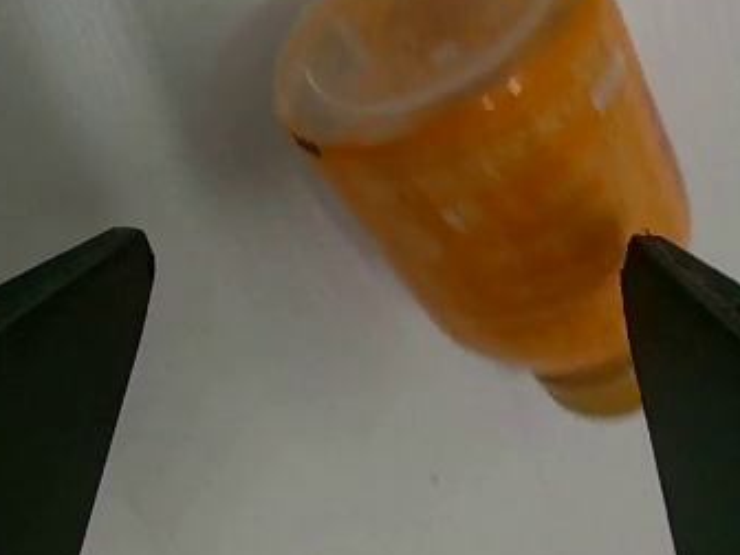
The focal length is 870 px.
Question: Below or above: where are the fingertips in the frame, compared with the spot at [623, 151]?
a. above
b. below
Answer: b

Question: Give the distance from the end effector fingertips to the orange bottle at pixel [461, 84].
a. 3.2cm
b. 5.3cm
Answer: a

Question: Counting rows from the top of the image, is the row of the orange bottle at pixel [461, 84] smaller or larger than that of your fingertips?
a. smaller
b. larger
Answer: a

